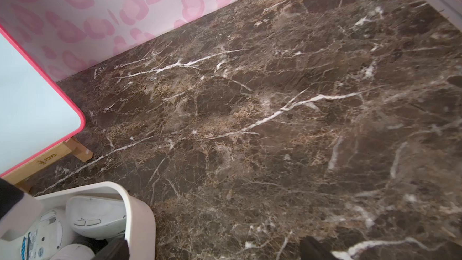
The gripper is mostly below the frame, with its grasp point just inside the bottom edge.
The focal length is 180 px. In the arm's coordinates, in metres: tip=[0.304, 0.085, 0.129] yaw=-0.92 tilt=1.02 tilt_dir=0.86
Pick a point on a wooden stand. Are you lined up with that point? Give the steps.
Wooden stand: at (68, 147)
Spot straight below the gripper: (247, 252)
Offset right in the image ≈ -0.265 m
Offset up in the image ≈ 0.136 m
Image right, in the arm's axes = (cos(yaw), sin(yaw)) = (cos(-0.92), sin(-0.92)) = (0.606, -0.796)
Image up, in the arm's axes = (-sin(yaw), cos(yaw)) = (0.796, 0.606)
Move = offset right × image right + offset up × image up = -0.265 × (0.606, -0.796) + 0.136 × (0.796, 0.606) = (-0.052, 0.293) m
New position = tip + move = (0.304, 0.085) + (-0.052, 0.293) = (0.252, 0.378) m
Distance to move = √((-0.052)² + 0.293²) = 0.298 m
Lined up (within 0.02 m)? 0.298 ≥ 0.02, so no
